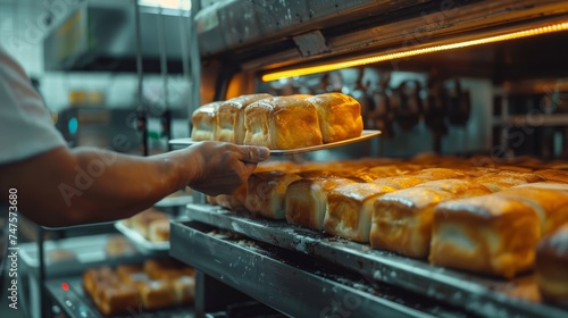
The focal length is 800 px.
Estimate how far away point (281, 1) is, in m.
1.286
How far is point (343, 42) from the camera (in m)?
1.262
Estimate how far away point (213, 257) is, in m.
1.321
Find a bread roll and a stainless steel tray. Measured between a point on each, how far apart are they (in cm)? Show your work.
Bread roll: pixel (485, 235), depth ≈ 94.5 cm
Stainless steel tray: pixel (299, 150), depth ≈ 119.4 cm
Gap in the image plane ≈ 23.8 cm
Depth gap = 119.4 - 94.5 = 24.9 cm
Total distance = √(gap in the image plane² + depth gap²) = √(23.8² + 24.9²) = 34.4 cm
